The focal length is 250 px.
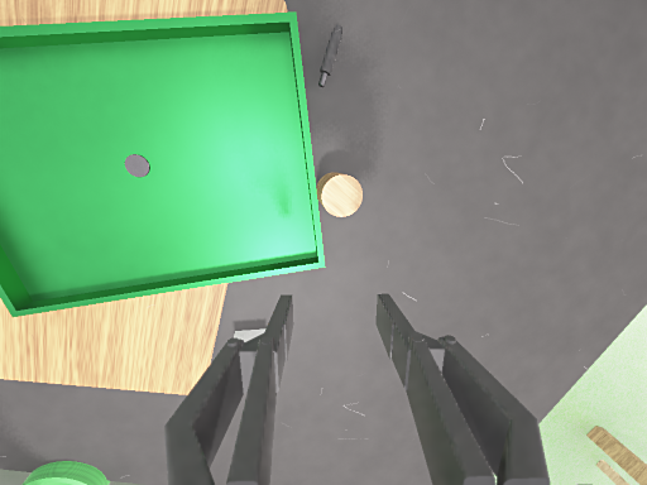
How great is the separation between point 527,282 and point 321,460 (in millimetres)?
402

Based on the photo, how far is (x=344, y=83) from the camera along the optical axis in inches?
8.92

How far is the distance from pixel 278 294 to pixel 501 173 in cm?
28.5

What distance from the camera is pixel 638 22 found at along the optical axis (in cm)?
24.8

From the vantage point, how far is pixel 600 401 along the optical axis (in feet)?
5.604

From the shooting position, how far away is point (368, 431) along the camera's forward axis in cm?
38.2

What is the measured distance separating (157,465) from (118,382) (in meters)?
0.151

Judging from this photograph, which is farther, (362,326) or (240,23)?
(362,326)

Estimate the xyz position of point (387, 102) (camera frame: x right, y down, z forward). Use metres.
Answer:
(0.061, -0.133, 0.237)

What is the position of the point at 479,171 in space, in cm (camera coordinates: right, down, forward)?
(17.1, -7.8, 27.4)

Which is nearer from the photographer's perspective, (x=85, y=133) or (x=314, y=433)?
(x=85, y=133)

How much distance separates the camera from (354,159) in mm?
249

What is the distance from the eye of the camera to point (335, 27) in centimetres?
20.6

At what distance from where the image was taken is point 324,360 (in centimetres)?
32.5

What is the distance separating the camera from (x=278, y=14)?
0.615 ft

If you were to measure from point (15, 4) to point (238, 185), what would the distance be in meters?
0.191

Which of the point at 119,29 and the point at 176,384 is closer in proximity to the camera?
the point at 119,29

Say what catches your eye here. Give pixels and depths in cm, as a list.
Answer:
- coin [137, 166]: 21.8 cm
- plug [330, 54]: 20.9 cm
- tray [192, 143]: 22.0 cm
- cylinder [339, 193]: 21.8 cm
